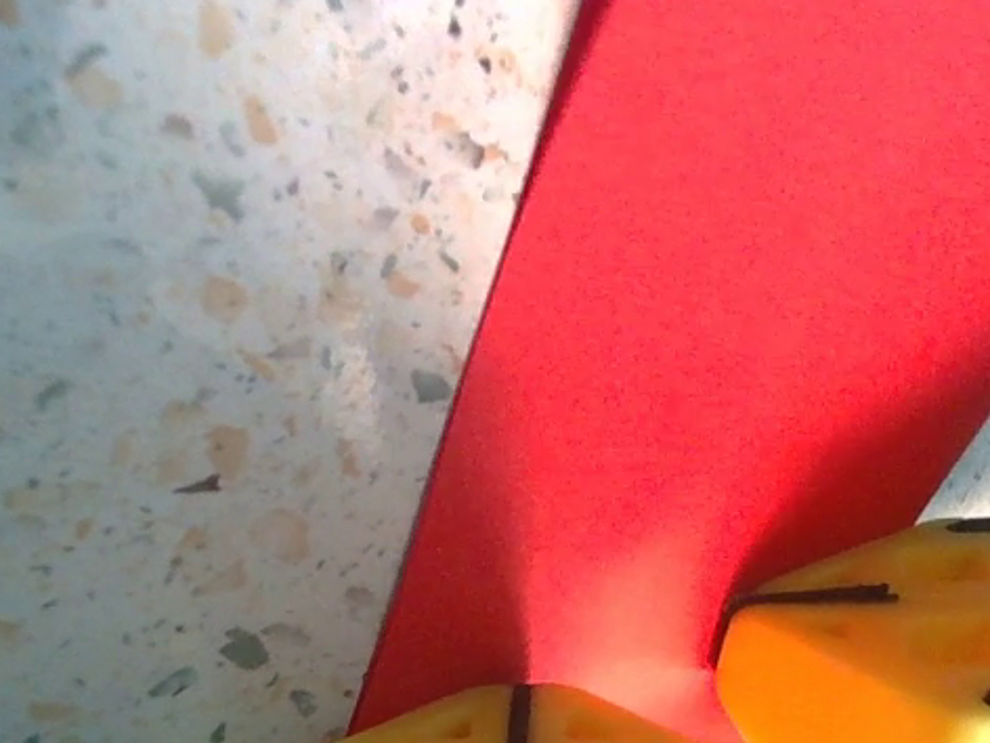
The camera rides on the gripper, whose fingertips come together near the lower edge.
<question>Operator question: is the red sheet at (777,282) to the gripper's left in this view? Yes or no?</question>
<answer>no</answer>
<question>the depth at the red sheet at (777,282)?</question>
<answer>95 millimetres</answer>
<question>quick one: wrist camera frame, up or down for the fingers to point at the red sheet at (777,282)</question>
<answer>up</answer>
